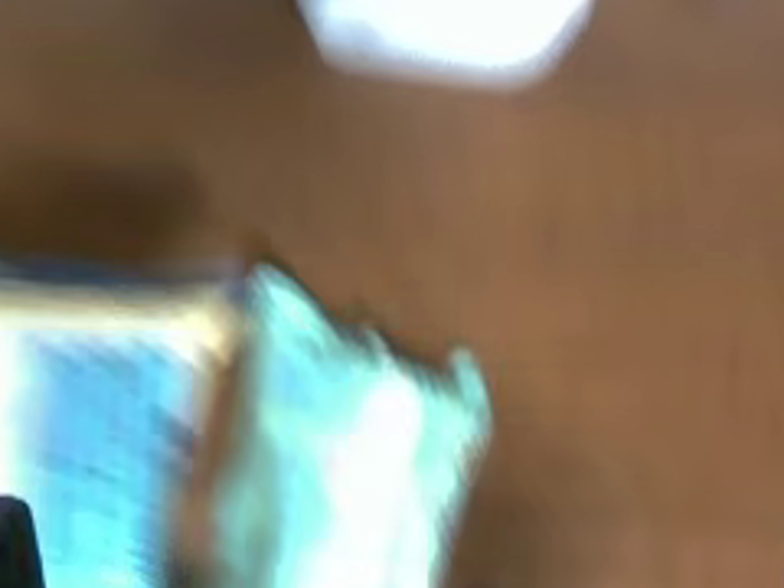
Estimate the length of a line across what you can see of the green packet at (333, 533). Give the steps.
Physical span: about 7.1 cm
Opposite edges: (212, 508), (446, 556)
Apparent span = sqrt((446 - 212)^2 + (556 - 508)^2) = 239 px
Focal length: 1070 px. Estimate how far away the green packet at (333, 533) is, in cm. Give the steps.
Depth = focal length * physical span / apparent span = 1070 * 7.1 / 239 = 31.8 cm
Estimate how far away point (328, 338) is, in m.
0.332
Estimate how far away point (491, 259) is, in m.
0.381
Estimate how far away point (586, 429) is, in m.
0.372
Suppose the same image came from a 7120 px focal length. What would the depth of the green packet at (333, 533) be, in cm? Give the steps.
Depth = focal length * physical span / apparent span = 7120 * 7.1 / 239 = 211.5 cm
